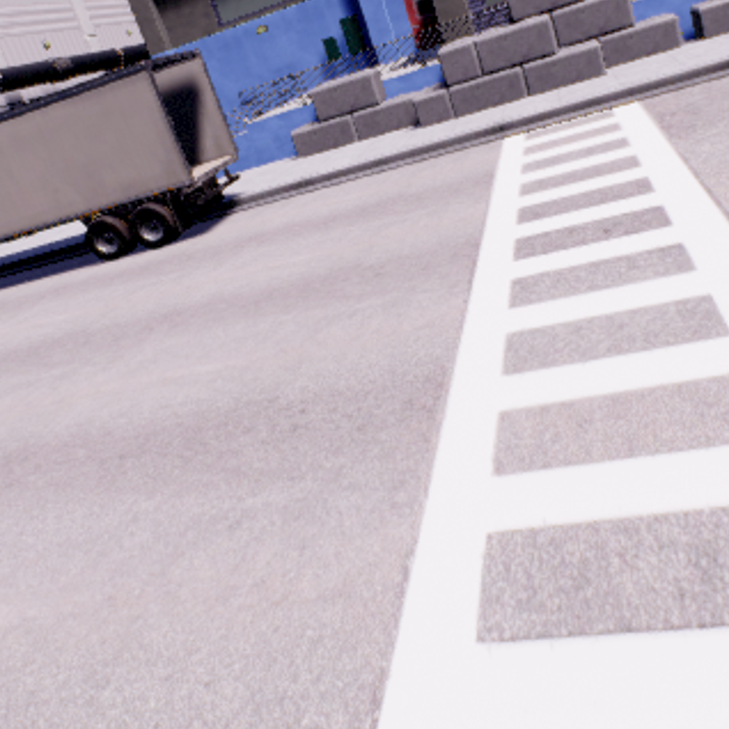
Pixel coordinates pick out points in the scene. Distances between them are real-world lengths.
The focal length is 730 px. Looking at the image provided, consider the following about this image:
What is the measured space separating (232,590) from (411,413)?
2.10 metres

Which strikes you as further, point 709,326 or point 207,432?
point 207,432

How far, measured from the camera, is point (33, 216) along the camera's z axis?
17.2 m

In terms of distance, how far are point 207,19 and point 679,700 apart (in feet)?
108

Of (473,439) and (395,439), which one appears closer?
(473,439)

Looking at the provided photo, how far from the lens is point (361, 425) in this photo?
659 cm

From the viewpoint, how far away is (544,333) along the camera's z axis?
697 centimetres

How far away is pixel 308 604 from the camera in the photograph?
485cm

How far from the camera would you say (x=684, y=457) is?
191 inches

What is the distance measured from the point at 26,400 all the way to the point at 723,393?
866cm

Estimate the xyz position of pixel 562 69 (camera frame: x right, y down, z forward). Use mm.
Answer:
(5070, -7521, 17700)

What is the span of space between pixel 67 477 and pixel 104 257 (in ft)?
35.7

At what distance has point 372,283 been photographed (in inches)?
389

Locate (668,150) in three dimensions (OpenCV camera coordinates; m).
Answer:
(4.72, -3.34, 10.96)

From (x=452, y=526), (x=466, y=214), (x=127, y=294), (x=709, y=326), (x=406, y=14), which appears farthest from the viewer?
(x=406, y=14)

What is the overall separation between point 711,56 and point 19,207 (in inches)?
643

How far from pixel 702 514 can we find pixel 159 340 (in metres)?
8.05

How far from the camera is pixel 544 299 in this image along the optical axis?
764 cm

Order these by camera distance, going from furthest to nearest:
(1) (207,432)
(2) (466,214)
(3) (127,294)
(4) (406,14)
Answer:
(4) (406,14) → (3) (127,294) → (2) (466,214) → (1) (207,432)

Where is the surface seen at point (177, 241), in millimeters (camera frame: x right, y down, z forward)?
(-4407, -2956, 17090)

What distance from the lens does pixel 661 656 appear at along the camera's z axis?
373 centimetres

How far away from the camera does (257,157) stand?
22739 millimetres

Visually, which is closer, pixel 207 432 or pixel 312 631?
pixel 312 631
